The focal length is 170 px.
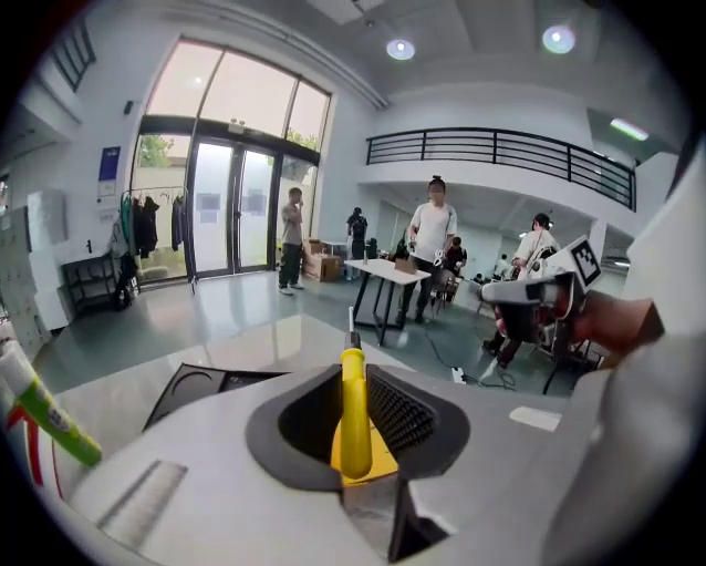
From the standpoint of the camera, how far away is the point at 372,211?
4.789 meters

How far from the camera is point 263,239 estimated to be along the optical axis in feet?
10.136

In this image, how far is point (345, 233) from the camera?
4.291 metres

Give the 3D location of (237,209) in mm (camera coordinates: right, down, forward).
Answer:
(-2074, -1315, 2499)

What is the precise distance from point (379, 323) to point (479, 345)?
1365 mm

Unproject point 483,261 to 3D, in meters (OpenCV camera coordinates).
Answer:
(5.597, -0.903, 6.099)

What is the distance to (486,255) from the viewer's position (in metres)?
5.962

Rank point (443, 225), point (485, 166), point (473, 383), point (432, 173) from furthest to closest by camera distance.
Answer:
point (432, 173) → point (485, 166) → point (443, 225) → point (473, 383)

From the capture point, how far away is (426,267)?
6.749ft

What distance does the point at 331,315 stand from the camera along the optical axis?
2.135 m

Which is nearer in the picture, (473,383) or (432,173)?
(473,383)

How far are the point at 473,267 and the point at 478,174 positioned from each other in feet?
17.117

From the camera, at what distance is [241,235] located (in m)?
2.724

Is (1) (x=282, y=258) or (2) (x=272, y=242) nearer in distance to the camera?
(1) (x=282, y=258)

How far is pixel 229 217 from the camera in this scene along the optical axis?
2.443m

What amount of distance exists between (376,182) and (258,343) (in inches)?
168.44

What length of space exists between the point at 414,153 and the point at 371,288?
3252 mm

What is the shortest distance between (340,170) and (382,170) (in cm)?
100.7

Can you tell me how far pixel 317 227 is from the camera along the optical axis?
3639 millimetres

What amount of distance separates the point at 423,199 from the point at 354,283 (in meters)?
3.767

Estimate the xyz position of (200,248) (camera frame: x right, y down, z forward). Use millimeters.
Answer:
(-2602, -587, 2233)

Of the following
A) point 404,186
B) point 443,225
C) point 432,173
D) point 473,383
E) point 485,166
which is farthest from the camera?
point 404,186

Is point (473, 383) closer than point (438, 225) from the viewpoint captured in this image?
Yes
